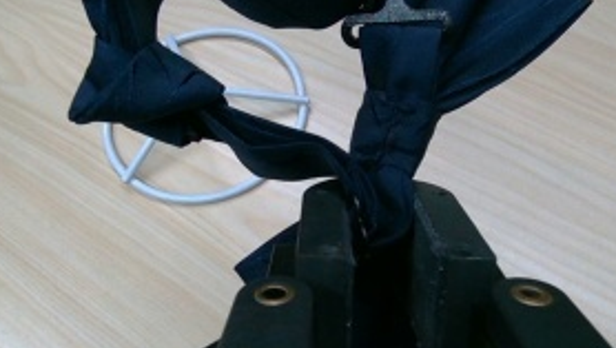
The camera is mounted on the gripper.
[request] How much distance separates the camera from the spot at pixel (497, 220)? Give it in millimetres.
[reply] around 272 mm
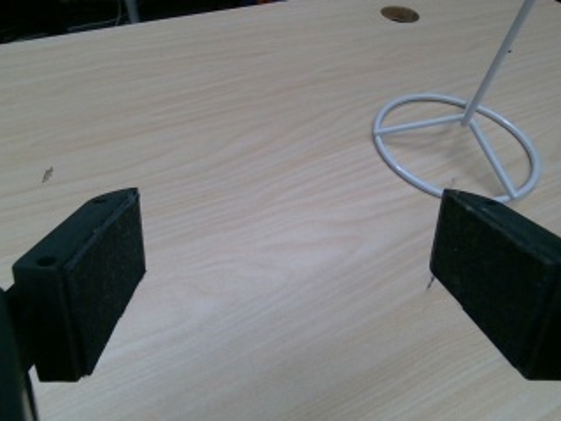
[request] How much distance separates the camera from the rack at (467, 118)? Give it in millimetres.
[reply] around 332 mm
